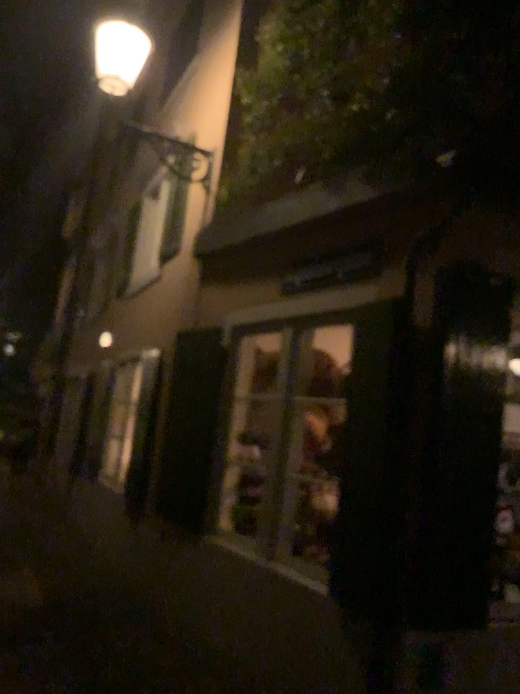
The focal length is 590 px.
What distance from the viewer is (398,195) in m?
3.18

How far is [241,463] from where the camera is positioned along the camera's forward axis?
14.4ft

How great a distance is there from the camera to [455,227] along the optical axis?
3.04m

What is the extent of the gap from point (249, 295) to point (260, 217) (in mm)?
574

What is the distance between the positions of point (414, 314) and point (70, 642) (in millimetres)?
3197

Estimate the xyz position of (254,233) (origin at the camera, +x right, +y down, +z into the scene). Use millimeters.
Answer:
(-32, -753, 4176)

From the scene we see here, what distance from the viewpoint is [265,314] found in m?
4.10

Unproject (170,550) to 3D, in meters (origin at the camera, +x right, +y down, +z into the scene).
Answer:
(-0.68, 1.62, 4.52)

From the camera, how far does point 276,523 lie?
373 cm

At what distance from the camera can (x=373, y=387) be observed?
9.71ft

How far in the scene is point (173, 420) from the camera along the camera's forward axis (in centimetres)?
475

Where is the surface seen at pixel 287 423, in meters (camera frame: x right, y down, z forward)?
(0.18, 0.53, 3.74)

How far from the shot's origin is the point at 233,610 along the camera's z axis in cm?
371

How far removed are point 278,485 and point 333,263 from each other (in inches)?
56.5

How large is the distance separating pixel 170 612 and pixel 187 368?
71.7 inches

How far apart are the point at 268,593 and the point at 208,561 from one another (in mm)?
733

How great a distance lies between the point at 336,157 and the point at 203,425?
229cm

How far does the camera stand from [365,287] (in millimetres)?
3318
